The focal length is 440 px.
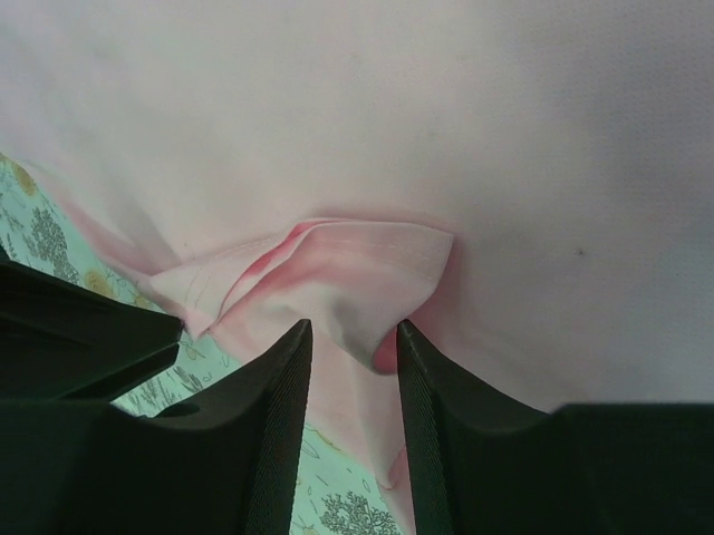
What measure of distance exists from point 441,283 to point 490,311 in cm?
1.9

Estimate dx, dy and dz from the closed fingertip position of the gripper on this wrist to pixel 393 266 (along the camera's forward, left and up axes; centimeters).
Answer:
(0.4, -1.4, 2.1)

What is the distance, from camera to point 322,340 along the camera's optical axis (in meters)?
0.192

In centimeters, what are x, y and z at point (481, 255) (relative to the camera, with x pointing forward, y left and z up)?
(14.5, -4.1, 0.5)

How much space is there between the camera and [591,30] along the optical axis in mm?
108

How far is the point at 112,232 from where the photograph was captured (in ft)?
0.895

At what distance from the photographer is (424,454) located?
0.271ft

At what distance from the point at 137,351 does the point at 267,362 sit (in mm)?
117

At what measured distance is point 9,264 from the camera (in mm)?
181

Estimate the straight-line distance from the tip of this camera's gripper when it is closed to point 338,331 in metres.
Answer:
0.018

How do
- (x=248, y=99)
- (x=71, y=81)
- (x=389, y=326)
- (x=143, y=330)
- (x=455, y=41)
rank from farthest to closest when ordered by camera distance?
(x=71, y=81)
(x=143, y=330)
(x=248, y=99)
(x=389, y=326)
(x=455, y=41)

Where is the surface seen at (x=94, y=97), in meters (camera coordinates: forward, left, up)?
(0.234, 0.142, 0.095)

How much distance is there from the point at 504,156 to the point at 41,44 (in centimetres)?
26.7

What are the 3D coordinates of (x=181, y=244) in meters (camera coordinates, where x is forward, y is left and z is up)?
(0.236, 0.095, 0.015)

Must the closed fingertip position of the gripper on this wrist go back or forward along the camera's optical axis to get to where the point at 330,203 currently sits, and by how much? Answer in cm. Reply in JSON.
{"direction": "forward", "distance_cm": 2.2}

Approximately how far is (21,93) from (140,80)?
0.428 feet

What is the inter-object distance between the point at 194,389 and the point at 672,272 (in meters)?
0.265

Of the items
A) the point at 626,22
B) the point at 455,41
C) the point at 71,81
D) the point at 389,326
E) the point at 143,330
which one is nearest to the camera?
the point at 626,22

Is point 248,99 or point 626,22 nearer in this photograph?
point 626,22

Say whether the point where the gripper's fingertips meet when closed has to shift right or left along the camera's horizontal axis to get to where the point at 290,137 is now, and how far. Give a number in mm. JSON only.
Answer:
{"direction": "left", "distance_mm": 25}

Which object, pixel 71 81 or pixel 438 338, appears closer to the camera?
pixel 438 338

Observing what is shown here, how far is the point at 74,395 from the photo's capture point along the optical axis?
7.06 inches

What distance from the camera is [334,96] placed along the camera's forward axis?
0.154 metres

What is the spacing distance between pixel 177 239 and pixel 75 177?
0.100m

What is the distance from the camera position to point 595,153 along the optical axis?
0.383 ft

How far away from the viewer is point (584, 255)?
127mm

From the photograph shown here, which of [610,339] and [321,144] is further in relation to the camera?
[321,144]
